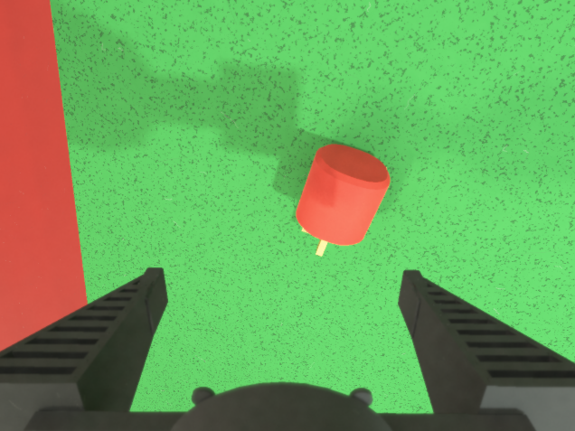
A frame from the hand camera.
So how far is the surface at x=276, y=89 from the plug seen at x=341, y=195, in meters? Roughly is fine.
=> 0.07m
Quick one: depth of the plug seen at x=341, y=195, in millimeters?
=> 208mm
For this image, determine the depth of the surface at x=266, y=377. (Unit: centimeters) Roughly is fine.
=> 37cm
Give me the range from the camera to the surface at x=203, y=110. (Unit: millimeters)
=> 244mm
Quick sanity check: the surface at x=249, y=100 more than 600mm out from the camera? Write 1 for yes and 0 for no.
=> 0
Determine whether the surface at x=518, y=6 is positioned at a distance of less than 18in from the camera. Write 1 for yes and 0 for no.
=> 1
